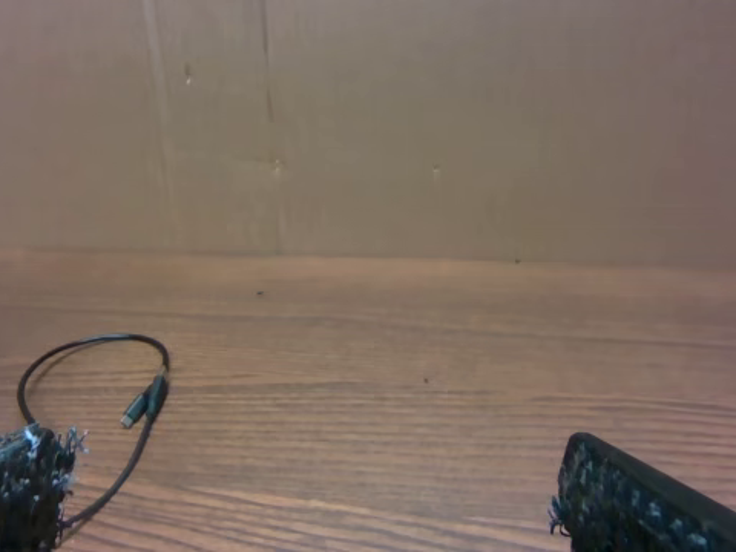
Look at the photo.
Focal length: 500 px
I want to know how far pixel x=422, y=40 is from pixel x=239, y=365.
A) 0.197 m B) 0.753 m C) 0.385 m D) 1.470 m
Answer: C
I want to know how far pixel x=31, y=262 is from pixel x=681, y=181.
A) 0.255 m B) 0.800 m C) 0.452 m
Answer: B
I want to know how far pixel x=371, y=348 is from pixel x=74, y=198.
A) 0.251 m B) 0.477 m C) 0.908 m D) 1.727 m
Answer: B
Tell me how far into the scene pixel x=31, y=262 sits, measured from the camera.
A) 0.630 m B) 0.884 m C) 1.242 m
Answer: A
